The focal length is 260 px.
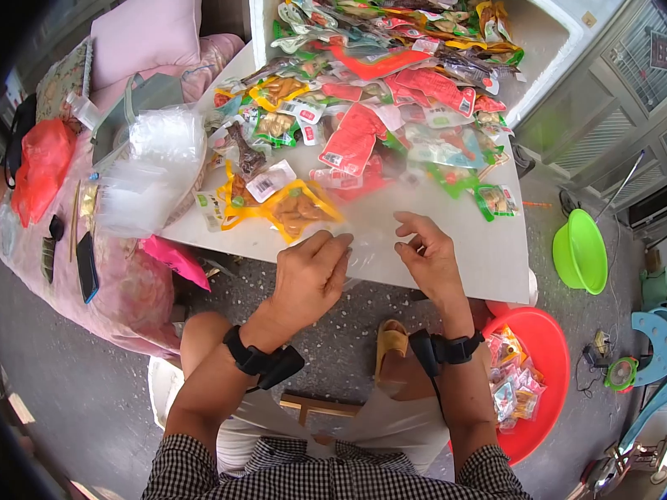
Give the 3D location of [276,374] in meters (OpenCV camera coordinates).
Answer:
(-0.078, 0.163, 0.301)

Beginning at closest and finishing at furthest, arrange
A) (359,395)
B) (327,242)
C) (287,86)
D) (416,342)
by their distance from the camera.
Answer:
(327,242) → (416,342) → (287,86) → (359,395)

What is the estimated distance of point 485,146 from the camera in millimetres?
411

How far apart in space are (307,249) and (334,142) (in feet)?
0.750

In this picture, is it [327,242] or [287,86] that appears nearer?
[327,242]

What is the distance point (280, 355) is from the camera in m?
0.301

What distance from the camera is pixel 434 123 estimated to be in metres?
0.348

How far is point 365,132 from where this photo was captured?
394mm

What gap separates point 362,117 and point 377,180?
0.377 feet

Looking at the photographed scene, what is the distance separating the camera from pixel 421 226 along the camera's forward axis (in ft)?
1.025

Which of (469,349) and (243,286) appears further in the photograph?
(243,286)

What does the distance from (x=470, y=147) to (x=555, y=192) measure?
1318mm

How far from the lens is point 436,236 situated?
29.9 centimetres

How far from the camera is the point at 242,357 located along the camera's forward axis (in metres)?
0.261

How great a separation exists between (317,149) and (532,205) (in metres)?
1.279

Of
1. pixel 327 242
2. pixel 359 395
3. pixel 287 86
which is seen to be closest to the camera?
pixel 327 242

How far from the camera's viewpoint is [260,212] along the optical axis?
1.247 ft

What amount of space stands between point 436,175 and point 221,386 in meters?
0.466

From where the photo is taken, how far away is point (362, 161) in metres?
0.399

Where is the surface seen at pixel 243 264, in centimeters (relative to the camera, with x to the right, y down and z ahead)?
(-30.9, 5.0, 84.0)

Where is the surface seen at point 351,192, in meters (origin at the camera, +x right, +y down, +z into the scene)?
(0.029, -0.093, 0.409)

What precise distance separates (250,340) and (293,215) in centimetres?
19.0
